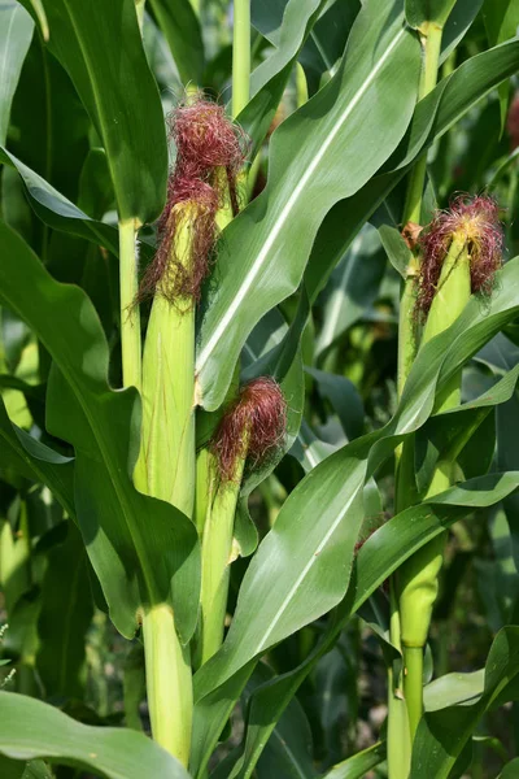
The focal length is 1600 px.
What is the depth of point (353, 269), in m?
1.702
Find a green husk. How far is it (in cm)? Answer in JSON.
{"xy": [432, 555], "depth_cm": 120.1}
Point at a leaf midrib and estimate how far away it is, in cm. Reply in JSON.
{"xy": [291, 207], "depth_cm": 112.7}
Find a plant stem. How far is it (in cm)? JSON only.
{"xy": [404, 456], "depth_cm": 121.3}
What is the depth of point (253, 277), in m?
1.115
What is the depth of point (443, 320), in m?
1.165
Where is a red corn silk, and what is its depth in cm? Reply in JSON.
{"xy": [197, 191], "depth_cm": 108.4}
